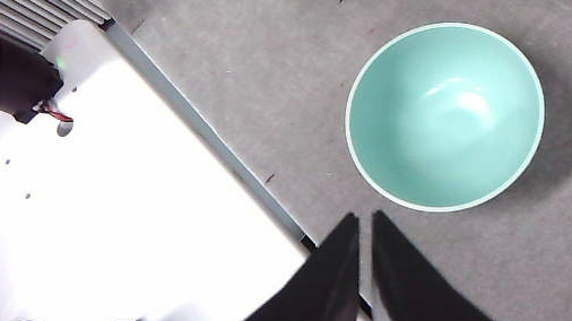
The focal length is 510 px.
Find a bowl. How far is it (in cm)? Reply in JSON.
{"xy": [445, 107], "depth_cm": 36.3}
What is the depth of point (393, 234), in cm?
10.8
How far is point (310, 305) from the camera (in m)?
0.080
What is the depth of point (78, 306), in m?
0.407
